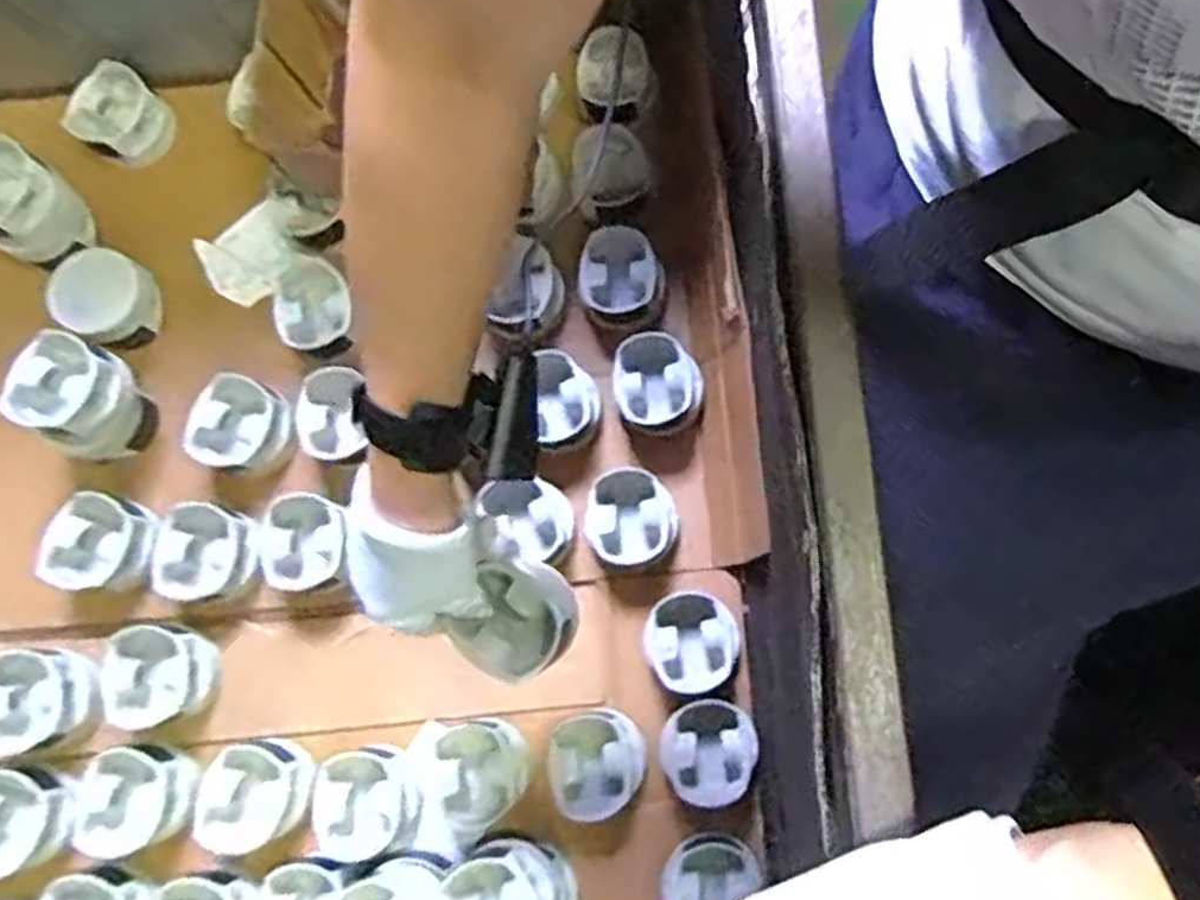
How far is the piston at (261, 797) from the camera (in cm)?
69.6
